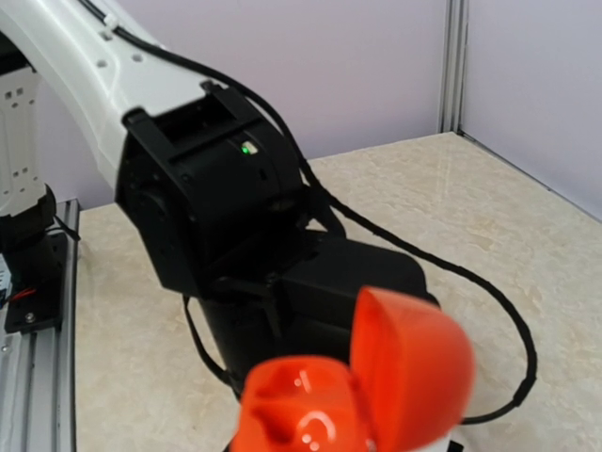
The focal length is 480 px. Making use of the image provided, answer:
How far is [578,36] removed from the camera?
0.616 m

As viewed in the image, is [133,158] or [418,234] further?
[418,234]

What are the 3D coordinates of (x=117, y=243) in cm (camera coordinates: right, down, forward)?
(-25.3, 2.4, 65.4)

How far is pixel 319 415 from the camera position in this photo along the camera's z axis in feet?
0.261

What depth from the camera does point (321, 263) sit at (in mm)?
208

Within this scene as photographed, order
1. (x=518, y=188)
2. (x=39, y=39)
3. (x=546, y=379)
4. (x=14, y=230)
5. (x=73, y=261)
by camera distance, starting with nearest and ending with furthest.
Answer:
(x=39, y=39), (x=546, y=379), (x=14, y=230), (x=73, y=261), (x=518, y=188)

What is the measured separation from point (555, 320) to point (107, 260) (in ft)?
1.821

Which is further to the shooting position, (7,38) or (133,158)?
(7,38)

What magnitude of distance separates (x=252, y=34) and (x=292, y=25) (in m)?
0.069

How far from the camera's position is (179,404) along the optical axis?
42.1 cm

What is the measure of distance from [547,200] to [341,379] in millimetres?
709

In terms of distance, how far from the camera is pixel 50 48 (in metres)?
0.228

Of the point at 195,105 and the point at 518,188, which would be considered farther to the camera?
the point at 518,188

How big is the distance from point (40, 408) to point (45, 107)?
47.6cm

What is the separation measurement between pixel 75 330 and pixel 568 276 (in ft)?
1.913

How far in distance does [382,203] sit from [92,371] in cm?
45.1

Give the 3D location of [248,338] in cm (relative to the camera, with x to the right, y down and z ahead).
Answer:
(-2.4, 5.6, 23.6)

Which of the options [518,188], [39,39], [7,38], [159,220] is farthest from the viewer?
[518,188]

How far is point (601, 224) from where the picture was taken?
62.0cm

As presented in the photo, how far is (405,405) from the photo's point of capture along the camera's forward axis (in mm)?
75

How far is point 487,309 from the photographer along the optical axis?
500 mm

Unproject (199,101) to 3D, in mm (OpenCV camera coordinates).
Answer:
(-46, -60, 225)

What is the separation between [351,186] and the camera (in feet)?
2.458
